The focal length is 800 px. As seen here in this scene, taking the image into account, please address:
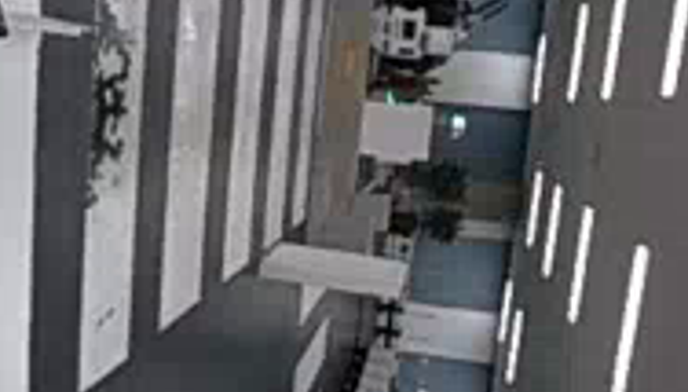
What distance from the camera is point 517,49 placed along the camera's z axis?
14560 mm

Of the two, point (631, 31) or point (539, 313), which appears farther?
point (539, 313)

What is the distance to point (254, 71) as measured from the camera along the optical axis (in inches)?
171.95

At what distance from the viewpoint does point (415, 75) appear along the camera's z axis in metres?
10.389

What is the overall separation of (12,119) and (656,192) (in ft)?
20.528

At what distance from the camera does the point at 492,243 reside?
583.98 inches

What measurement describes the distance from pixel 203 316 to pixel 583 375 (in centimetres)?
509.2

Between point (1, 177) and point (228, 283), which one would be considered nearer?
point (1, 177)

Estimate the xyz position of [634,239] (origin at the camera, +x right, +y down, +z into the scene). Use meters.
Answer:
(2.374, 0.372, 6.713)

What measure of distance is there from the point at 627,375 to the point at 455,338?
872.8 cm

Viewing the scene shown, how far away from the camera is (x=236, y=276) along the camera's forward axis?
14.600ft

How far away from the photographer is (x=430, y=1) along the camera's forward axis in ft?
31.390

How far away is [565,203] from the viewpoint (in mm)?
10200

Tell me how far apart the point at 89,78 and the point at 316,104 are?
4210 millimetres

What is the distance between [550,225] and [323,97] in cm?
532.4

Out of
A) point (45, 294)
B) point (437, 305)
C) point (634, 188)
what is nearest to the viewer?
point (45, 294)

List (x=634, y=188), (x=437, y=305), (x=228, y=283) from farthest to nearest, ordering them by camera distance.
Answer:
1. (x=437, y=305)
2. (x=634, y=188)
3. (x=228, y=283)

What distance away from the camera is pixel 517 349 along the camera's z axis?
12194 mm

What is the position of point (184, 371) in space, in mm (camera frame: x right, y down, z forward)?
(-756, 833, 3672)

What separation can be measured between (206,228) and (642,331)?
378.9 centimetres

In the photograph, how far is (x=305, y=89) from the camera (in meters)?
5.944

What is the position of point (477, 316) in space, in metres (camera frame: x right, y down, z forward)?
(2.440, 2.259, 14.873)

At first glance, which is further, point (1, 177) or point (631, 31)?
point (631, 31)
